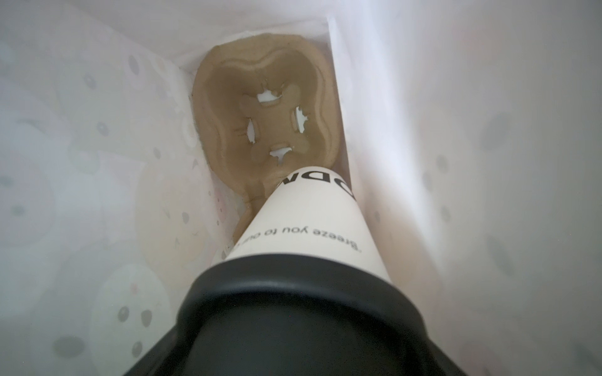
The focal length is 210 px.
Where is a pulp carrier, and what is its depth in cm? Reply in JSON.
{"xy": [260, 107], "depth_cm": 18.3}
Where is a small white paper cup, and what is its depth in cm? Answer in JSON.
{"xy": [303, 221], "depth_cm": 7.7}
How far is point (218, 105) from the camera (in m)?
0.170
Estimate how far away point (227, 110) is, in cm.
17.6
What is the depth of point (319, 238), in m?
0.068
